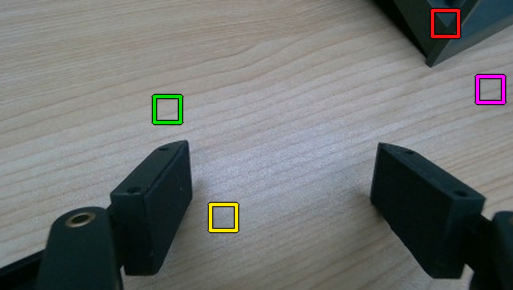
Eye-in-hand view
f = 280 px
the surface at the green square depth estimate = 12.7 centimeters
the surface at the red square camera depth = 12.7 centimeters
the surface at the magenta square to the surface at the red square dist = 4.0 centimeters
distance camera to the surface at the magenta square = 13.4 centimeters
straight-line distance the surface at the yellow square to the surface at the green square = 5.7 centimeters
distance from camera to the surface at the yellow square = 10.4 centimeters
